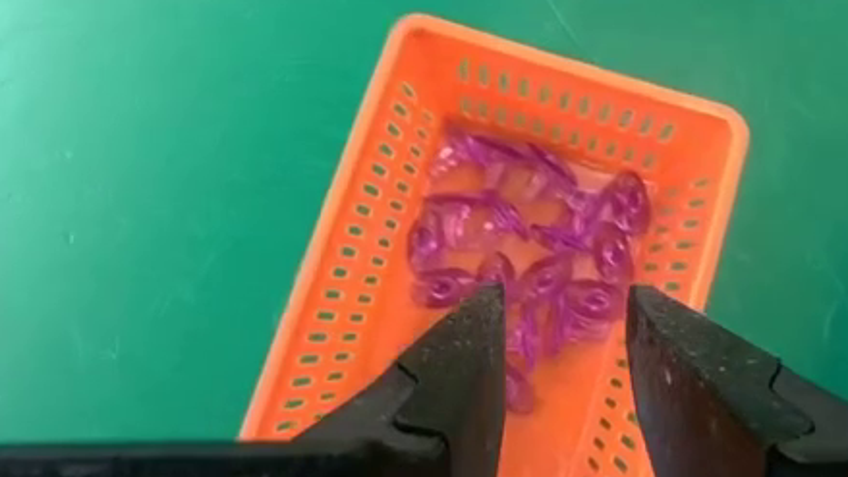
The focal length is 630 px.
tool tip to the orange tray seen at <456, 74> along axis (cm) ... 11.7
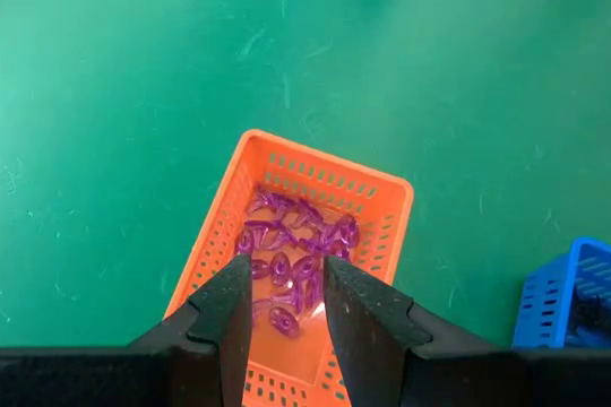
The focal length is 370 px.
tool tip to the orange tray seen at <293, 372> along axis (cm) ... 9.5
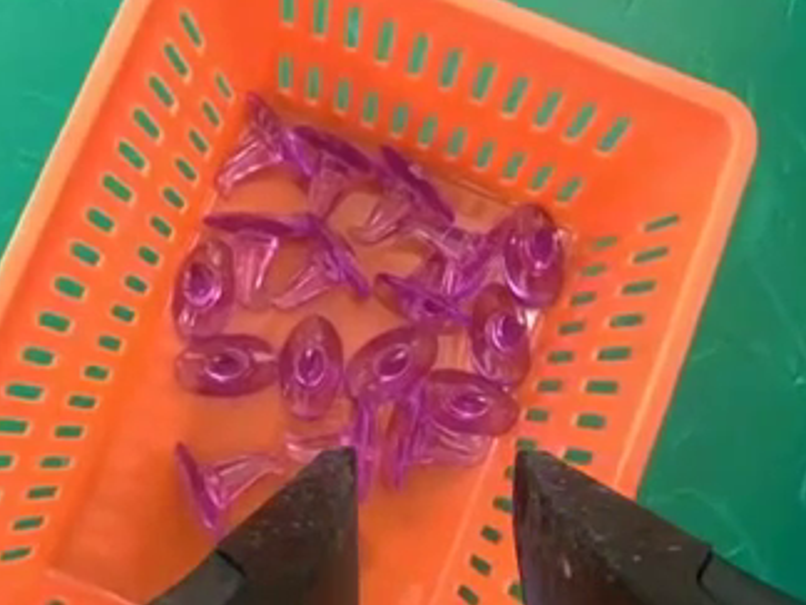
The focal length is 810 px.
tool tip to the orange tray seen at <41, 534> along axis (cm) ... 5.5
